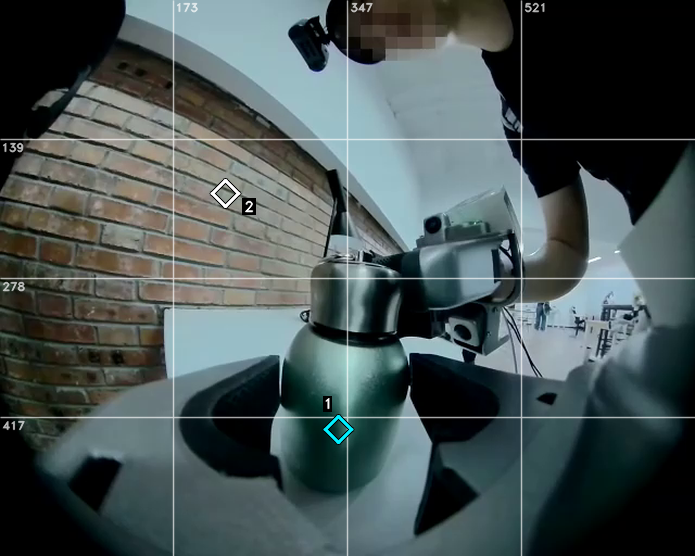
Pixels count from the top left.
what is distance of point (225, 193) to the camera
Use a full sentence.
In camera coordinates, point (225, 193) has a depth of 39.9 cm.
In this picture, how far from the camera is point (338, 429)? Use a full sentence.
The distance from the camera to point (338, 429) is 6.7 cm.
